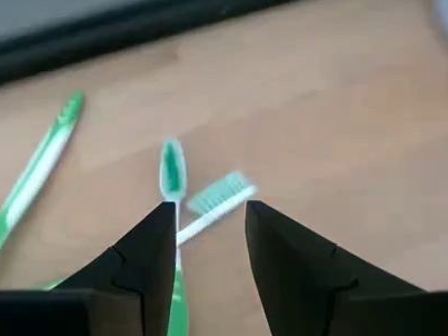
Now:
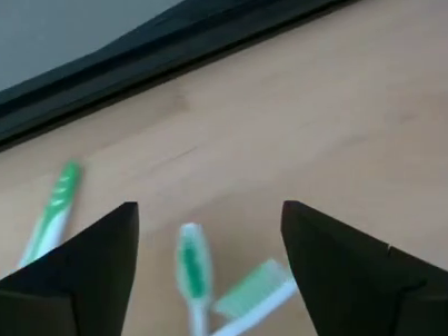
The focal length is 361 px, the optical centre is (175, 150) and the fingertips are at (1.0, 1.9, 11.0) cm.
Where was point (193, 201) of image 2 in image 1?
[176, 126]
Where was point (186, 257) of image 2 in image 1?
[167, 158]
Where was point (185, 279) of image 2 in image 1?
[165, 176]
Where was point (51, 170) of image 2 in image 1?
[58, 99]
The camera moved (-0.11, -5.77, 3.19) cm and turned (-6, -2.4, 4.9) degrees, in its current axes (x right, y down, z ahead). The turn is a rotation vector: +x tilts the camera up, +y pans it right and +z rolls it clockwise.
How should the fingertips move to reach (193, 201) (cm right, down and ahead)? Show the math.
Same point in image 1: (176, 126)
Lens distortion: small
Corrected for the turn = (176, 126) rotated by (6, 2.4, -4.9) degrees = (188, 87)
Shift in y = 87 − 201 = -114 px
Pixels from centre = 87 − 150 = -63 px
Depth = (focal length × move down − pixels from centre × move ahead) / shift = (361 × (-5.77) − (-63) × 3.19) / (-114) = (-2082.97 − (-200.97)) / (-114) = -1882 / (-114) = 16.5 cm
Right of the camera = (x − centre x) × depth / focal length = (193 − 175) × 16.5 / 361 = 0.8 cm
Down from the camera = (y − centre y) × depth / focal length = (201 − 150) × 16.5 / 361 = 2.3 cm
Offset = (right, down, depth) − fingertips = (0.8, 2.3, 16.5) − (1.0, 1.9, 11.0) = (-0.2, 0.4, 5.5) cm
Between the fingers? no
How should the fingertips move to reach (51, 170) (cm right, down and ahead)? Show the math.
Same point in image 1: (58, 99)
Lens distortion: small
Corrected for the turn = (58, 99) rotated by (6, 2.4, -4.9) degrees = (67, 70)
Shift in y = 70 − 170 = -100 px
Pixels from centre = 70 − 150 = -80 px
Depth = (focal length × move down − pixels from centre × move ahead) / shift = (361 × (-5.77) − (-80) × 3.19) / (-100) = (-2082.97 − (-255.2)) / (-100) = -1827.77 / (-100) = 18.3 cm
Right of the camera = (x − centre x) × depth / focal length = (51 − 175) × 18.3 / 361 = -6.3 cm
Down from the camera = (y − centre y) × depth / focal length = (170 − 150) × 18.3 / 361 = 1.0 cm
Offset = (right, down, depth) − fingertips = (-6.3, 1.0, 18.3) − (1.0, 1.9, 11.0) = (-7.3, -0.9, 7.3) cm
Between the fingers? no
